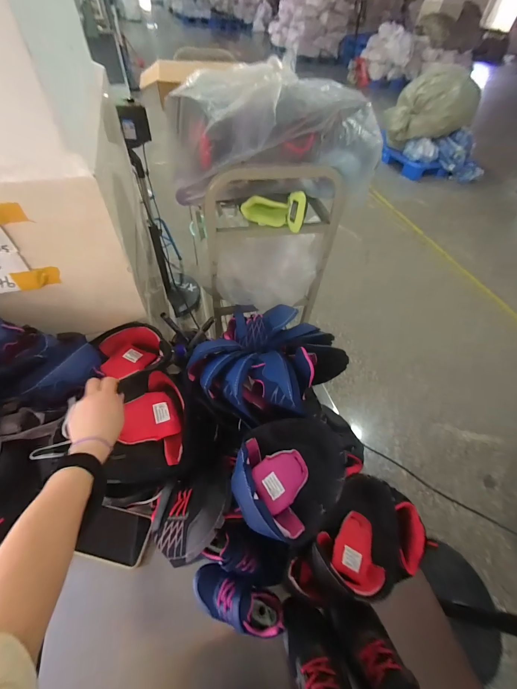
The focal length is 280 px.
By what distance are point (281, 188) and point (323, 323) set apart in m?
1.367

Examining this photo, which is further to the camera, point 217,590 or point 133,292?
point 133,292

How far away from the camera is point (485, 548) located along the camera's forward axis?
3.796 ft

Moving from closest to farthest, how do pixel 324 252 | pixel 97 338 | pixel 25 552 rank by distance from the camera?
pixel 25 552 < pixel 97 338 < pixel 324 252

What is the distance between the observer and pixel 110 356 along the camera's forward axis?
0.589m

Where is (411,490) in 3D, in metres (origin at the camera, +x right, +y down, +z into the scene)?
(0.706, 0.675, 1.291)

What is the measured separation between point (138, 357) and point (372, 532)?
53.1 cm

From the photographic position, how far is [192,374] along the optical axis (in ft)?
1.809

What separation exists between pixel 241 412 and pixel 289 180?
0.470 metres

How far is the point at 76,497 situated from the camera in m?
0.333

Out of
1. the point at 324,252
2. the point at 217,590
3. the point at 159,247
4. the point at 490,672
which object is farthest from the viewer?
the point at 159,247

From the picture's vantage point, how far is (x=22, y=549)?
0.924 ft

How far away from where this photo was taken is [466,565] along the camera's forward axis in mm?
1081

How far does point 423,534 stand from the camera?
470 mm

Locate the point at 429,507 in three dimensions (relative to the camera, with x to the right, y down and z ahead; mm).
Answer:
(770, 733, 1259)

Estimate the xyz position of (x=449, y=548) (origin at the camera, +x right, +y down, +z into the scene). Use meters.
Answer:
(0.759, 0.813, 1.115)

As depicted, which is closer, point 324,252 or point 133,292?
point 133,292

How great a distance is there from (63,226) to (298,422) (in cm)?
48.6

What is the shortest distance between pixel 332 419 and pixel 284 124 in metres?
0.569

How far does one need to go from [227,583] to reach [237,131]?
0.723 meters

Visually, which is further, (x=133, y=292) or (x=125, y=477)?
(x=133, y=292)

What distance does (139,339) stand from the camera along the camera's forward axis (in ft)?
1.991

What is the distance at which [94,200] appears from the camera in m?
0.399
